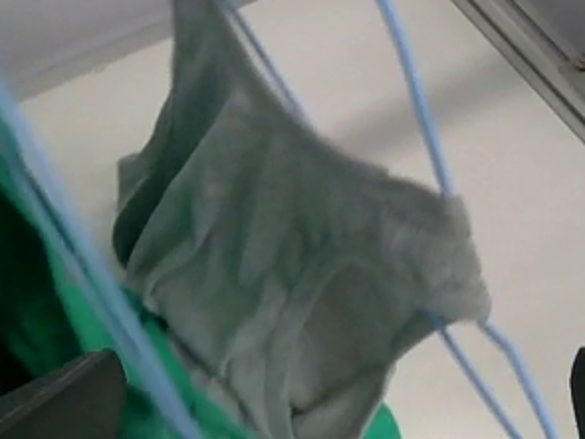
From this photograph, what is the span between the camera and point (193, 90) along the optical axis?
0.429 m

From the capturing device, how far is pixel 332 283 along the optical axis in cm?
41.2

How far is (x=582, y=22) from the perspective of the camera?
0.811 metres

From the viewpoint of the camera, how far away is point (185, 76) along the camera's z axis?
1.424ft

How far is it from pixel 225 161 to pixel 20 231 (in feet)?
0.378

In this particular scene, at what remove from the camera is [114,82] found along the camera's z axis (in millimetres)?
727

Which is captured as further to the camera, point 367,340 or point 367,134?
point 367,134

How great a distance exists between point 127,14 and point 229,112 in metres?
0.409

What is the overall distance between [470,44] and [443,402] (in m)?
0.369

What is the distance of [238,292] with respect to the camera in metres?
0.465

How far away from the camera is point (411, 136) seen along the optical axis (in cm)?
72.5

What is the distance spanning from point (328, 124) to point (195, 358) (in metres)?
0.303

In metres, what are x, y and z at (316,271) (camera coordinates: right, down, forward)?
(0.013, 0.028, 0.412)

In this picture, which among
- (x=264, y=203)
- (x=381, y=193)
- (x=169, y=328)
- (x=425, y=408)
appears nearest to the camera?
(x=381, y=193)

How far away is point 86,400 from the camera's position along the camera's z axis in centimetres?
13.1

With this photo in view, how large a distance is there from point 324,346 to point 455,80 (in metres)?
0.394

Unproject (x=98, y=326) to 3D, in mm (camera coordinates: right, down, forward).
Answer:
(-93, 52, 381)

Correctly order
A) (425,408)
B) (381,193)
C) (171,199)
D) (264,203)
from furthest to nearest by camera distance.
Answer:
(425,408) > (171,199) > (264,203) > (381,193)

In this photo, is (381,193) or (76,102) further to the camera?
(76,102)

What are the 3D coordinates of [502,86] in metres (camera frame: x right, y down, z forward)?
(0.207, -0.130, 0.761)

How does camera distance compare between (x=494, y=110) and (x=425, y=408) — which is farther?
(x=494, y=110)

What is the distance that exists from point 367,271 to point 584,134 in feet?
1.456

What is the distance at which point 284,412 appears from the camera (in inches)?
18.37
